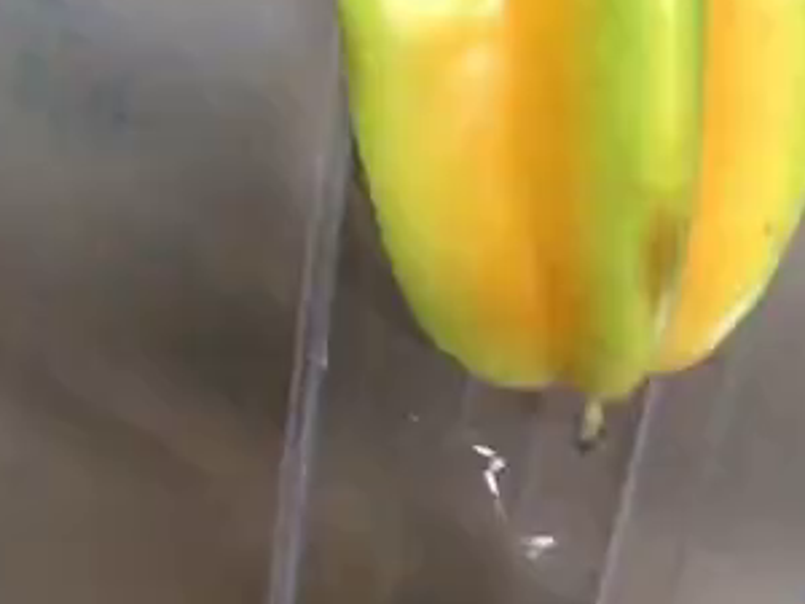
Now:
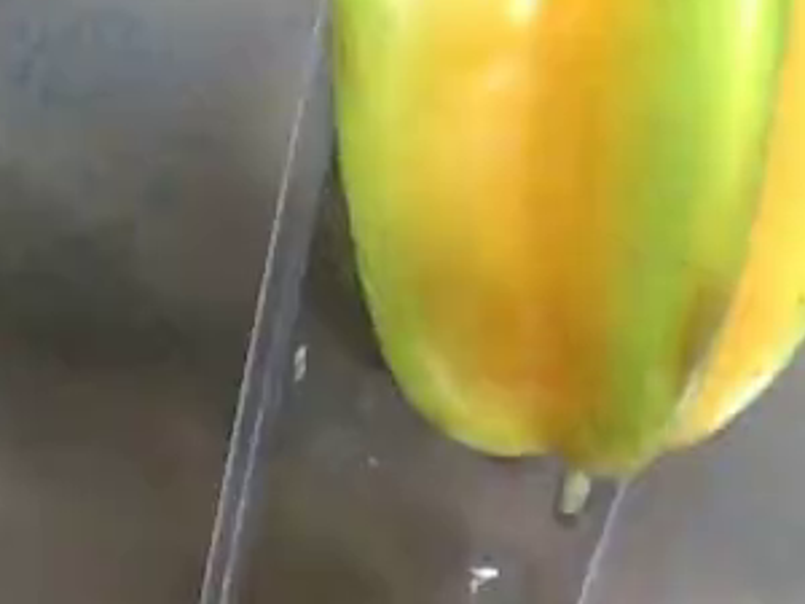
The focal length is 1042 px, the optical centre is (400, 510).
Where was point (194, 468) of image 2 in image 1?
[260, 432]
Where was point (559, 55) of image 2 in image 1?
[524, 39]
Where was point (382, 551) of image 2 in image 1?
[430, 497]
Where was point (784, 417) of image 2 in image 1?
[786, 350]
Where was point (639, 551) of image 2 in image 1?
[664, 483]
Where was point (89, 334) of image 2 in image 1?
[163, 321]
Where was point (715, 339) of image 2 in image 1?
[679, 263]
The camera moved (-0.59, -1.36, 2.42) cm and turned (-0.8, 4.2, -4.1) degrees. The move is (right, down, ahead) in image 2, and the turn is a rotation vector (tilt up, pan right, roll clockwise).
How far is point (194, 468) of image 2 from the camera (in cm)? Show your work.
Same point in image 1: (260, 432)
Lens distortion: small
Without the rotation = (260, 432) rotated by (0.8, -4.2, 4.1) degrees = (188, 404)
Shift in y = 404 − 468 = -64 px
Pixels from centre = 404 − 510 = -106 px
Depth = (focal length × move down − pixels from centre × move ahead) / shift = (1042 × (-1.36) − (-106) × 2.42) / (-64) = (-1417.12 − (-256.52)) / (-64) = -1160.6 / (-64) = 18.1 cm
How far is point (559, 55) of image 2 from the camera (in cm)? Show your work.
Same point in image 1: (524, 39)
Lens distortion: small
Without the rotation = (524, 39) rotated by (0.8, -4.2, 4.1) degrees = (481, 32)
Shift in x = 481 − 559 = -78 px
Pixels from centre = 481 − 400 = 81 px
Depth = (focal length × move right − pixels from centre × move ahead) / shift = (1042 × (-0.59) − 81 × 2.42) / (-78) = (-614.78 − 196.02) / (-78) = -810.8 / (-78) = 10.4 cm
